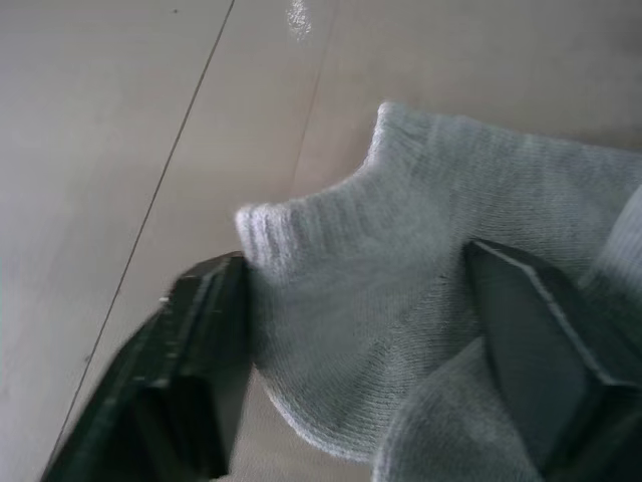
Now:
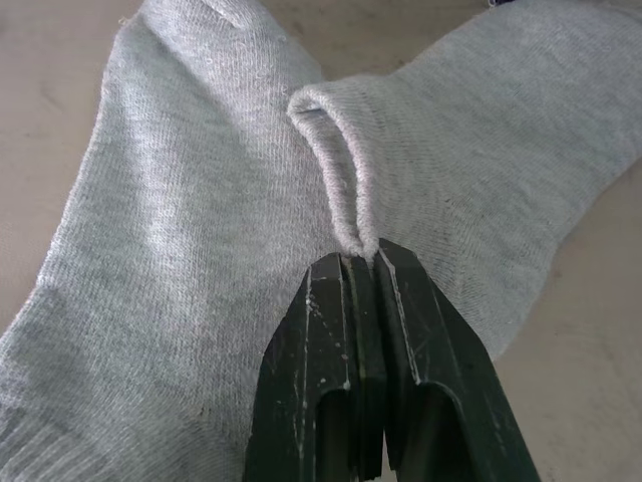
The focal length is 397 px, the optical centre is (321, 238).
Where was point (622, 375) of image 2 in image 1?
out of view
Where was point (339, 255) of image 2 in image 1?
moved
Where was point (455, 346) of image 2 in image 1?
on the gripper
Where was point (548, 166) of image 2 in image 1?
out of view
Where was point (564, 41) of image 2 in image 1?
out of view
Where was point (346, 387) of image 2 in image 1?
on the gripper
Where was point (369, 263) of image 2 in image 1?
moved
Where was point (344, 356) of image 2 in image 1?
on the gripper
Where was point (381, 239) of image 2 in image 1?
moved
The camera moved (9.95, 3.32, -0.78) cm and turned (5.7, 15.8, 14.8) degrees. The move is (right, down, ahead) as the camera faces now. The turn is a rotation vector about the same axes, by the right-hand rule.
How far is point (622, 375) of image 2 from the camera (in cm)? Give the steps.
In image 1: out of view, so can't triangulate
Depth ~ 10.1 cm
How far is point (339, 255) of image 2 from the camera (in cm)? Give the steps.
In image 1: it moved, so can't triangulate
Depth ~ 9.1 cm
